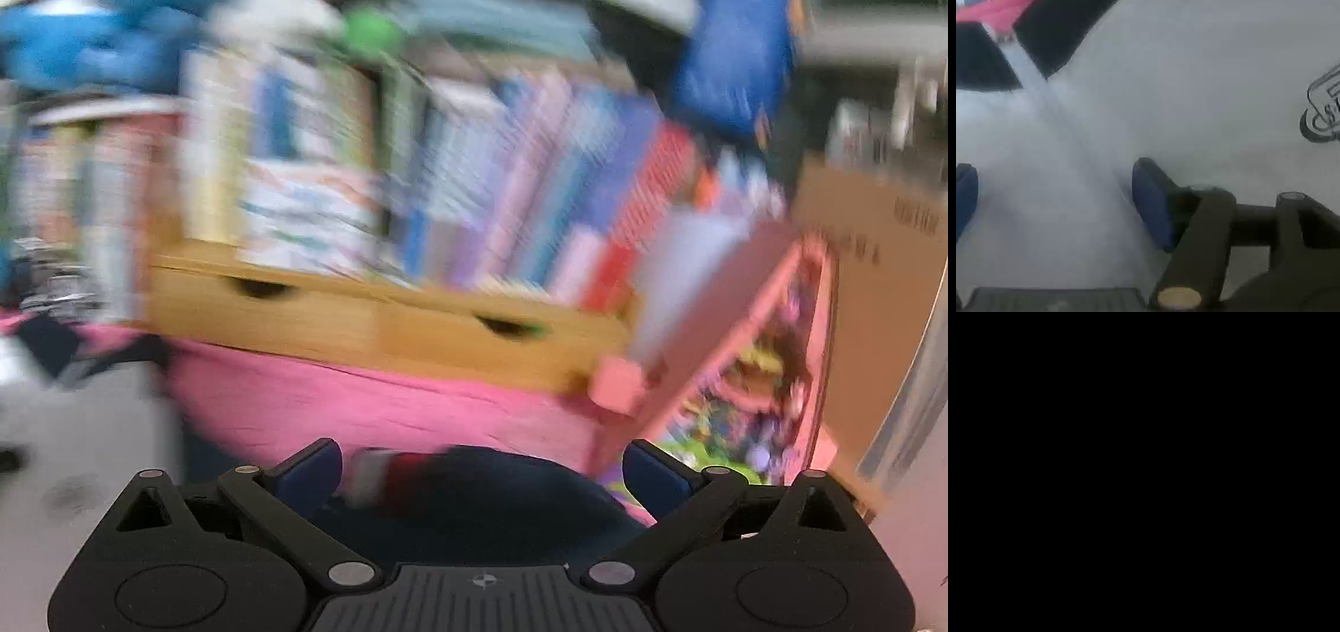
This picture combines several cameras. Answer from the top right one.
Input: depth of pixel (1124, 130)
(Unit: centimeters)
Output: The camera is 17 centimeters from pixel (1124, 130).
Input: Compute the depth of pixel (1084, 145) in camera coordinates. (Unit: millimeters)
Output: Depth: 164 millimeters.
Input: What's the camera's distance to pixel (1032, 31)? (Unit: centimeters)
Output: Close to 23 centimeters.
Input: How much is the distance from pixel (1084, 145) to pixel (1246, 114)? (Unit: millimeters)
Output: Around 64 millimeters, point to point.
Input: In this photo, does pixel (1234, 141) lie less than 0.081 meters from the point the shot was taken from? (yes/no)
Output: no
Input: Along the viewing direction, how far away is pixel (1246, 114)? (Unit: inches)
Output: Roughly 6 inches.
